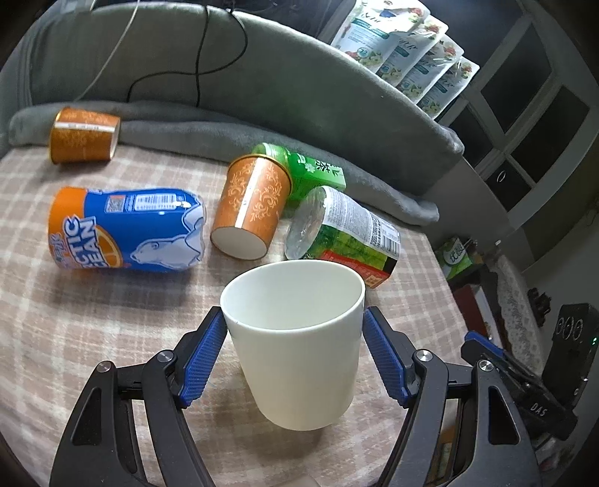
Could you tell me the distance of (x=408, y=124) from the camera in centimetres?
31.1

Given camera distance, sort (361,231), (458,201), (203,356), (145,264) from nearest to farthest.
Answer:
(203,356)
(145,264)
(361,231)
(458,201)

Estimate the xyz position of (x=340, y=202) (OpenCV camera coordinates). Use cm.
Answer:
(3.8, -3.9, 19.2)

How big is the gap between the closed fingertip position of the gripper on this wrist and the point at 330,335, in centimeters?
4.7

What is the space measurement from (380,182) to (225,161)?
248 millimetres

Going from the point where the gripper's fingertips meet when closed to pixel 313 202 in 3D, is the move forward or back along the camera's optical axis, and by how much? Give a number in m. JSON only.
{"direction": "forward", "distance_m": 0.082}

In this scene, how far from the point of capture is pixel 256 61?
0.701 feet

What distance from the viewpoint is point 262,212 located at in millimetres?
187

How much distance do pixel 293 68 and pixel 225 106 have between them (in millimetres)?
103

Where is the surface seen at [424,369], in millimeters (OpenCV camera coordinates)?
(46, 43, 65)

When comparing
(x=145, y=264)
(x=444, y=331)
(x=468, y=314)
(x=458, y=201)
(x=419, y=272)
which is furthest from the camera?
(x=468, y=314)

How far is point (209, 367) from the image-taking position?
86mm

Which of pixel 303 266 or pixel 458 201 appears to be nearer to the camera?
pixel 303 266

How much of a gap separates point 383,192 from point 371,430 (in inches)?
13.54

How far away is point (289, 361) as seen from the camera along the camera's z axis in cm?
8.6

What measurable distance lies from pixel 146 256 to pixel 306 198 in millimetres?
160

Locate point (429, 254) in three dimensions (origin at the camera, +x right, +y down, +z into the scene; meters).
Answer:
(0.269, 0.011, 0.406)

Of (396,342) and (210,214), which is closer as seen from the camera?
(396,342)

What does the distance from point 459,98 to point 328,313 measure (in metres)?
1.54

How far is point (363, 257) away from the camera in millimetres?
202

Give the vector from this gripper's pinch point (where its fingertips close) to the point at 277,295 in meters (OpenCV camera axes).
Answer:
(-0.011, -0.005, 0.014)

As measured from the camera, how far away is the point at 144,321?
0.464 ft

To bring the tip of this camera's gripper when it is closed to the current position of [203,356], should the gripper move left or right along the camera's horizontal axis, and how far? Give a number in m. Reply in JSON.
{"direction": "left", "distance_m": 0.037}

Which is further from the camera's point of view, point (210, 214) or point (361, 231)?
point (210, 214)

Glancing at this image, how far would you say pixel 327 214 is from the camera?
0.18m

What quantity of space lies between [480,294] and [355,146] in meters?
0.74

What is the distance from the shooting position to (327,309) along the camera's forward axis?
0.465 feet
